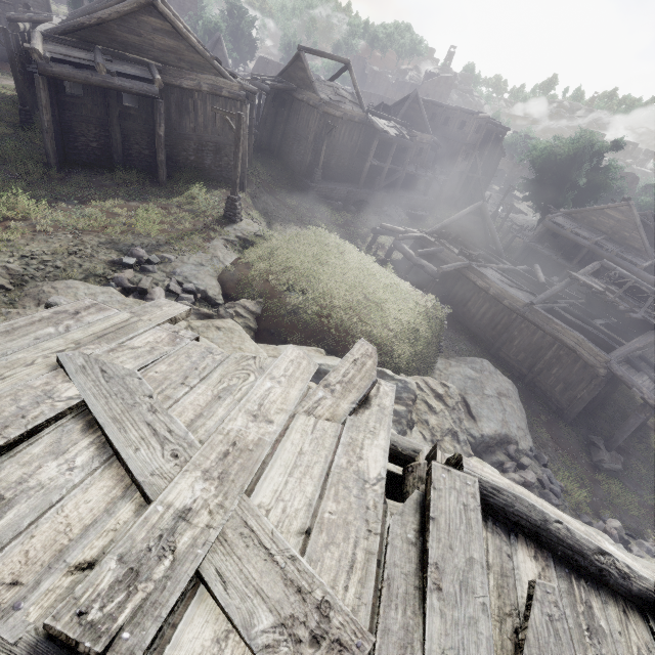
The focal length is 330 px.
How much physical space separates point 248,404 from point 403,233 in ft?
73.0

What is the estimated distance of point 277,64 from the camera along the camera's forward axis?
192 ft

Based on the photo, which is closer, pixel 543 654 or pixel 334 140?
pixel 543 654

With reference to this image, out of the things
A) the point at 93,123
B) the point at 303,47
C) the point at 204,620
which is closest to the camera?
the point at 204,620

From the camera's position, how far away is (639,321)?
67.1ft

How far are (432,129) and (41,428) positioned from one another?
46.8 meters

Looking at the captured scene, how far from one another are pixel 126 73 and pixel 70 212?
8.76 m

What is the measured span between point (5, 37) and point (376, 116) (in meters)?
26.8

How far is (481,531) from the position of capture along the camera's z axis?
2.34 m

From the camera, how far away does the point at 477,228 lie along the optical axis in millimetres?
27219

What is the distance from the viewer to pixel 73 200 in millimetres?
14258

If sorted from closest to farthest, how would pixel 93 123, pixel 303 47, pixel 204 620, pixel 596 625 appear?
pixel 204 620
pixel 596 625
pixel 93 123
pixel 303 47

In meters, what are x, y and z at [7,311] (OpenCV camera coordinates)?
(-8.35, -0.41, 8.55)

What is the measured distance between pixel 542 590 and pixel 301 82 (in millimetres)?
35153

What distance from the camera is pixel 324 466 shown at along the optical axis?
2.81 metres

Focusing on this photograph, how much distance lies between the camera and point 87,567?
176 cm

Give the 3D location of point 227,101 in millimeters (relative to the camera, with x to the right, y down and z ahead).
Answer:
(-5803, -13124, 19047)

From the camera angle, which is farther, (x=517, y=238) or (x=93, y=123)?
(x=517, y=238)

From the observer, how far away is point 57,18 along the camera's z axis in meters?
19.8

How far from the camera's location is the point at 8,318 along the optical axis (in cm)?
834

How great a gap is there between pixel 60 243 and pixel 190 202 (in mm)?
7262

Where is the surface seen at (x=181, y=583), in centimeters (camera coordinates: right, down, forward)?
(-77, 135, 172)
